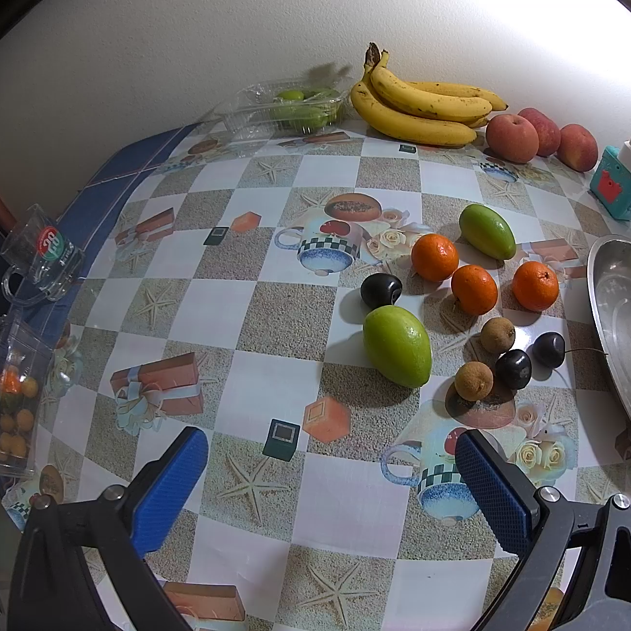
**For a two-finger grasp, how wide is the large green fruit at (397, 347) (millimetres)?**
To fit around the large green fruit at (397, 347), the fingers should spread 38 mm.

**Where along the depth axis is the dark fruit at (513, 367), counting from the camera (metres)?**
The dark fruit at (513, 367) has a depth from the camera of 0.165 m.

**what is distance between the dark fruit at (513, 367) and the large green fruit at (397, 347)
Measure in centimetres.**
In the real scene, the dark fruit at (513, 367) and the large green fruit at (397, 347) are separated by 8.1 cm, point to point.

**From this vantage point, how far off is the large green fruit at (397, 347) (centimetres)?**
In this image, the depth of the large green fruit at (397, 347) is roughly 16.6 cm.

